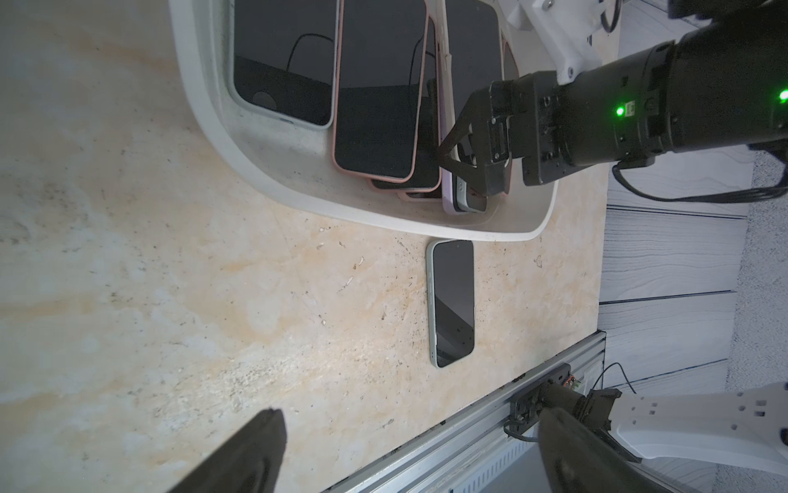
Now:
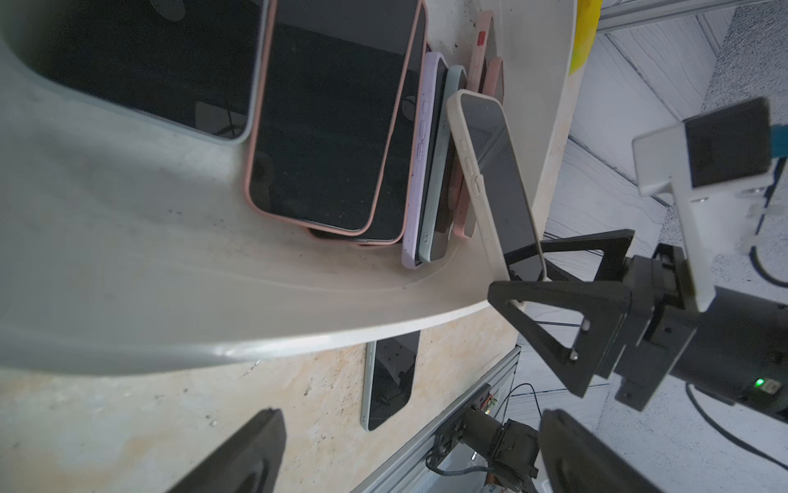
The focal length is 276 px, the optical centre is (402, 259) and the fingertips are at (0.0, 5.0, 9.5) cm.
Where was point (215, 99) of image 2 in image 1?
[315, 111]
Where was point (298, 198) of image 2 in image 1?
[363, 159]
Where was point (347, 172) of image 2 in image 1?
[392, 137]
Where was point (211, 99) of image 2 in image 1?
[313, 111]
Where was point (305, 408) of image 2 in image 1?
[383, 331]
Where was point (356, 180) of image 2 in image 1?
[399, 143]
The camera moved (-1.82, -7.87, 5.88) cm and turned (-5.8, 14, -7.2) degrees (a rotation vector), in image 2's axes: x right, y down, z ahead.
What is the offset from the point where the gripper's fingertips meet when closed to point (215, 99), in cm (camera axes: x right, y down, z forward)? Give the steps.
In image 1: (315, 111)
Lens distortion: small, but non-square pixels can throw off triangulation
Estimated depth ≈ 12.0 cm
Right of the camera ≈ -8.2 cm
Down from the camera ≈ -6.6 cm
Offset = (right, down, depth) - fingertips = (-8.2, -6.6, 12.0) - (0.0, 5.0, 9.5) = (-8.2, -11.6, 2.5) cm
Between the fingers? no
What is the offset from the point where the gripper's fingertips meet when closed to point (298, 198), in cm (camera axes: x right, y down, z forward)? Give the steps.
In image 1: (363, 159)
Lens distortion: small
Corrected for the turn = (363, 159) rotated by (5.8, -14, 7.2) degrees = (303, 109)
Disparity in y = 109 - 198 = -89 px
Pixels from centre = 109 - 259 = -150 px
Depth = (focal length × move down - pixels from centre × move ahead) / disparity = (276 × (-7.87) - (-150) × 5.88) / (-89) = (-2172.12 - (-882)) / (-89) = -1290.12 / (-89) = 14.5 cm
Right of the camera ≈ -5.5 cm
Down from the camera ≈ -3.0 cm
Offset = (right, down, depth) - fingertips = (-5.5, -3.0, 14.5) - (0.0, 5.0, 9.5) = (-5.5, -8.0, 5.0) cm
Between the fingers? no
